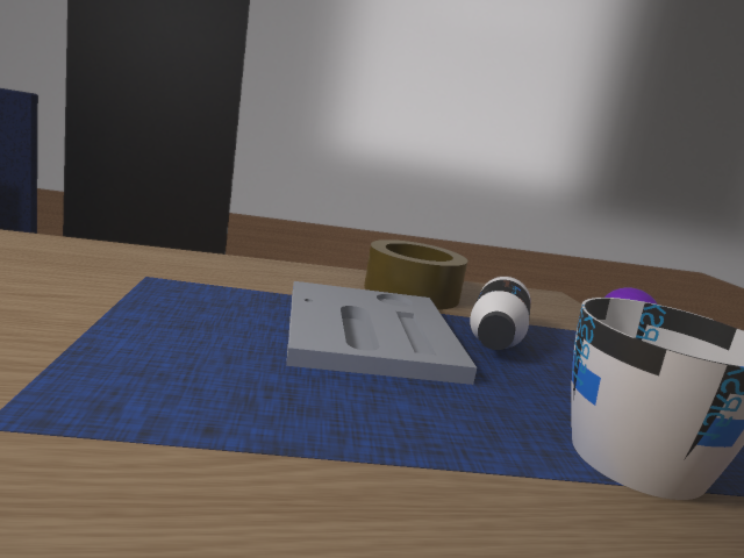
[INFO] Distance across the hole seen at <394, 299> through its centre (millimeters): 36
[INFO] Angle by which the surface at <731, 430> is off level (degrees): 80
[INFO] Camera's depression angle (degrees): 15
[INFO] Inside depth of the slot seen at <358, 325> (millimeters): 12
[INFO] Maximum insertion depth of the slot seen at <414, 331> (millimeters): 5
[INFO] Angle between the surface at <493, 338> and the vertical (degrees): 0
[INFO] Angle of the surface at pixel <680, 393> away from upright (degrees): 6
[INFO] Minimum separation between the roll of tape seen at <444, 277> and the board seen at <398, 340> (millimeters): 6
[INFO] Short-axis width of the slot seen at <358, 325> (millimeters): 25
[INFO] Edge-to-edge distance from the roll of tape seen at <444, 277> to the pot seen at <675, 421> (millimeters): 217
